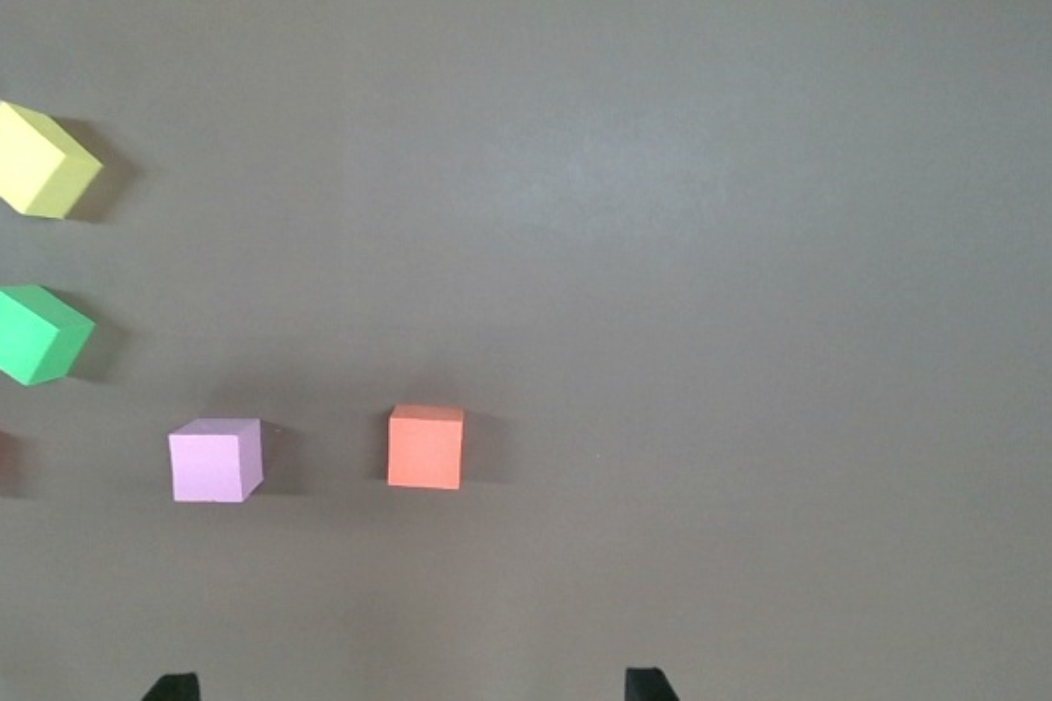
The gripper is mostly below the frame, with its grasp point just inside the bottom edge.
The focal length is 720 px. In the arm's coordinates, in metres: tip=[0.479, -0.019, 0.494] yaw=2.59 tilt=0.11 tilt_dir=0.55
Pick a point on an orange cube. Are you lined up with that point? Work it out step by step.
Orange cube: pixel (426, 432)
Going straight down, the gripper lands at: (471, 369)
Gap right in the picture ≈ -0.037 m
Gap up in the picture ≈ -0.045 m
Picture right, in the arm's axes = (cos(yaw), sin(yaw)) = (cos(2.59), sin(2.59)) = (-0.852, 0.524)
Picture up, in the arm's axes = (-sin(yaw), cos(yaw)) = (-0.524, -0.852)
Move = gap right × picture right + gap up × picture up = -0.037 × (-0.852, 0.524) + (-0.045) × (-0.524, -0.852) = (0.055, 0.019) m
Goal = tip + move = (0.479, -0.019) + (0.055, 0.019) = (0.534, 0.000) m
Distance to move = √(0.055² + 0.019²) = 0.058 m
Lined up (within 0.02 m)? 0.058 ≥ 0.02, so no
